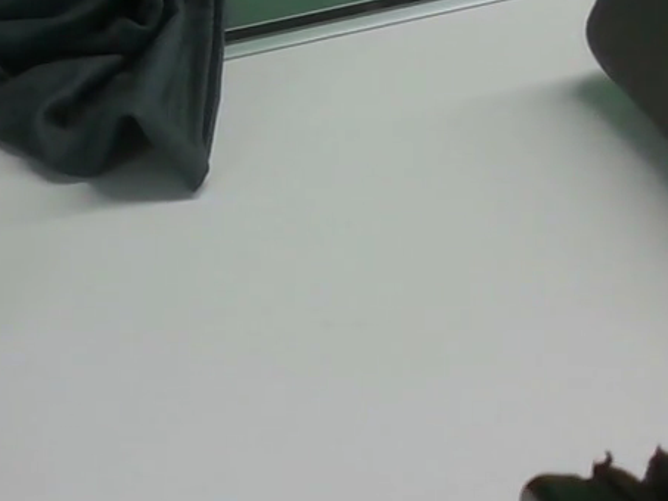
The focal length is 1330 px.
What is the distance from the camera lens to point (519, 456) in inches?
13.64

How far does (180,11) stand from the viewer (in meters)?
0.54

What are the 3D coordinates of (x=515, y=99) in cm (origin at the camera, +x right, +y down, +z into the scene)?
(6.4, -5.4, 49.4)

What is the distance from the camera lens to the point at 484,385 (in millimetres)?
369

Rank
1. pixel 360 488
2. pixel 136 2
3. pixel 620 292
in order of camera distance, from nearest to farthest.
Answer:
pixel 360 488 < pixel 620 292 < pixel 136 2

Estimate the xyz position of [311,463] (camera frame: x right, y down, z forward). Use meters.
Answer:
(-0.006, 0.055, 0.347)

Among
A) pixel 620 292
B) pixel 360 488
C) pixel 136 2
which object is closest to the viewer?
pixel 360 488

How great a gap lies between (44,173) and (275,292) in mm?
119

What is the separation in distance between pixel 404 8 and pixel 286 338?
0.22 meters

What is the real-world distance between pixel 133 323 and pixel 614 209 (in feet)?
0.51

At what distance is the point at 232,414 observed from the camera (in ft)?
1.20

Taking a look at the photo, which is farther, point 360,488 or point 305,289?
point 305,289

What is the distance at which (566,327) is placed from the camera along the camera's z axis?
15.24 inches

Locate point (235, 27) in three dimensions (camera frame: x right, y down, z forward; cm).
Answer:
(-4.1, -9.4, 55.8)

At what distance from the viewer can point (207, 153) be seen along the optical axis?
462mm

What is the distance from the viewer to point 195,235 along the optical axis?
43.7 centimetres

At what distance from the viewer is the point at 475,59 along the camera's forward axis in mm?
522

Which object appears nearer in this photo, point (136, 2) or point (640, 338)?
point (640, 338)

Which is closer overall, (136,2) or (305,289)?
(305,289)

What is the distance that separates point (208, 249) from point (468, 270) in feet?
0.27

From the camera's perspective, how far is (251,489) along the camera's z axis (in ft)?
1.12

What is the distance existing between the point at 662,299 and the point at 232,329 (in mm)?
121

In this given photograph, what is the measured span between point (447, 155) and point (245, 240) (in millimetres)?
81
